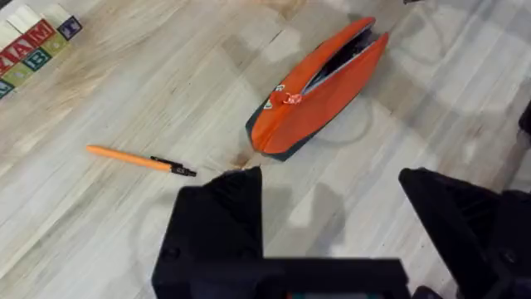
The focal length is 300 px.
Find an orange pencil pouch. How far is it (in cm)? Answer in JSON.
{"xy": [319, 87], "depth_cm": 34.6}
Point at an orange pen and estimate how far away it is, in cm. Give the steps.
Position in the image: (142, 160)
Opposite edges: (87, 147), (196, 172)
Size in pixels = √((196 − 87)² + (172 − 147)²) = 112 px
Actual size ≈ 14.4 cm
Distance = focal length × actual size / size in pixels = 300 × 14.4 / 112 = 38.6 cm
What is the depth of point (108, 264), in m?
0.37
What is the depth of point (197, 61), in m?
0.44
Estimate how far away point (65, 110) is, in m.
0.41
